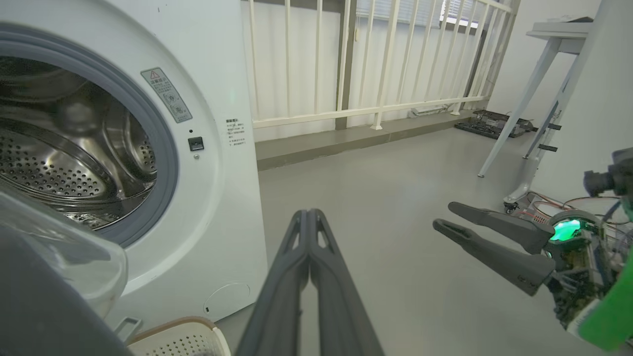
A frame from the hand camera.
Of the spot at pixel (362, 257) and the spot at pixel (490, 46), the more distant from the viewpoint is the spot at pixel (490, 46).
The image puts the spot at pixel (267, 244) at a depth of 0.84 m.
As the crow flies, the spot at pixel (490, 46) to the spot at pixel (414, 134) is 1.19 m.
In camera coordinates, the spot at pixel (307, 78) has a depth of 1.44 m.
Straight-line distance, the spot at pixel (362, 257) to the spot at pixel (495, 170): 1.13 m.
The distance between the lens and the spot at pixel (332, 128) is 1.84 m.
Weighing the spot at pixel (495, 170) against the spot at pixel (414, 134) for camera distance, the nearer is the spot at pixel (495, 170).
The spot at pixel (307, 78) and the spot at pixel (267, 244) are 1.01 m apart.
